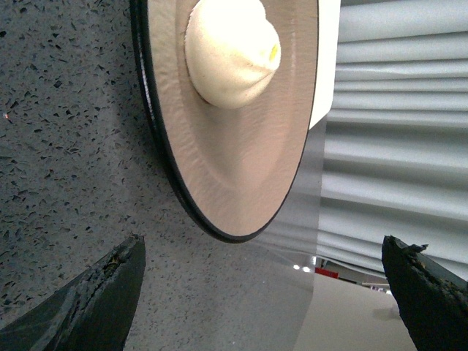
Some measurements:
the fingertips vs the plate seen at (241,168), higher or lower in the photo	lower
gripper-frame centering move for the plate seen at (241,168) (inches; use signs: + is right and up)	(-0.1, -1.0)
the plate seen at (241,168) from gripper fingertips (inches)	4.3
